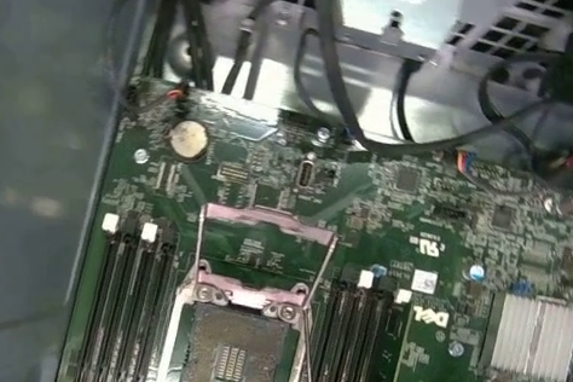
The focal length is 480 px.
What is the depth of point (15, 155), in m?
0.167
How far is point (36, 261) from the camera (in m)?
0.208
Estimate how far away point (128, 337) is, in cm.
26.0
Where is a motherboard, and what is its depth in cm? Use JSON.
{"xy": [267, 255], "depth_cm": 26.6}
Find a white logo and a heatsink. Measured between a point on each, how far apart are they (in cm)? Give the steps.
White logo: at (426, 316), depth ~ 26.9 cm
Heatsink: at (533, 331), depth ~ 26.0 cm
Difference across the image ~ 5.7 cm
Depth difference = 26.9 - 26.0 = 0.9 cm
Total distance = sqrt(difference across the image**2 + depth difference**2) = sqrt(5.7**2 + 0.9**2) = 5.8 cm
